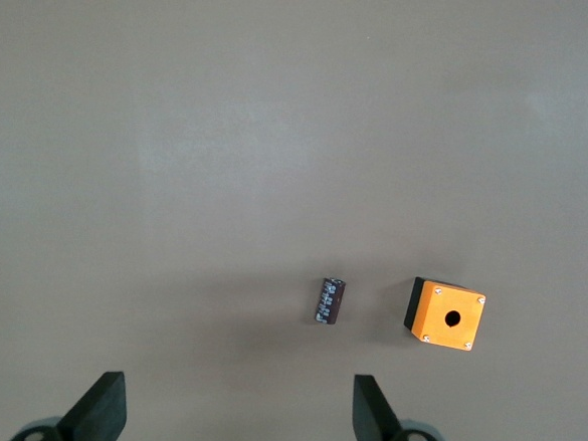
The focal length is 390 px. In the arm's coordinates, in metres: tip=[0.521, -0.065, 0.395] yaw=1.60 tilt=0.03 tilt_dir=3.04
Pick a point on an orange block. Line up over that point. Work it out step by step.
Orange block: at (443, 311)
Where the gripper would land: (257, 261)
Error right in the image: about 0.243 m
Error up in the image: about -0.061 m
Image right, in the arm's axes = (cos(yaw), sin(yaw)) = (cos(1.60), sin(1.60)) = (-0.029, 1.000)
Image up, in the arm's axes = (-sin(yaw), cos(yaw)) = (-1.000, -0.029)
Move = error right * image right + error up * image up = 0.243 * (-0.029, 1.000) + (-0.061) * (-1.000, -0.029) = (0.054, 0.245) m
New position = tip + move = (0.521, -0.065) + (0.054, 0.245) = (0.575, 0.180) m
Distance to move = sqrt(0.054^2 + 0.245^2) = 0.251 m
Already lined up (within 0.02 m)? 0.251 >= 0.02, so no
